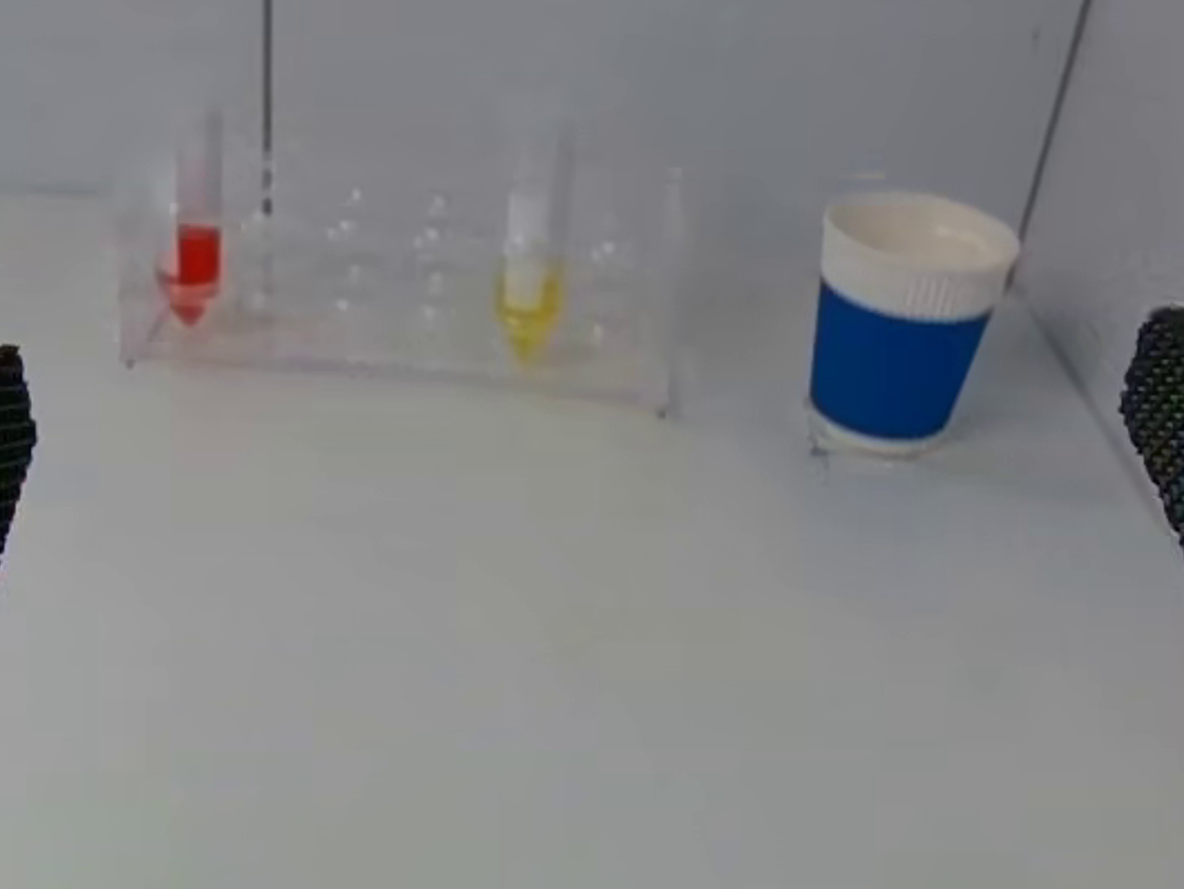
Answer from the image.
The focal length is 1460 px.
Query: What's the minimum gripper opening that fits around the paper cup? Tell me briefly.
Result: Probably around 0.063 m.
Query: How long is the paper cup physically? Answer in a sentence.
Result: I'd say 0.109 m.
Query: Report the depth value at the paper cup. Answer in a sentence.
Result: I'd say 0.607 m.
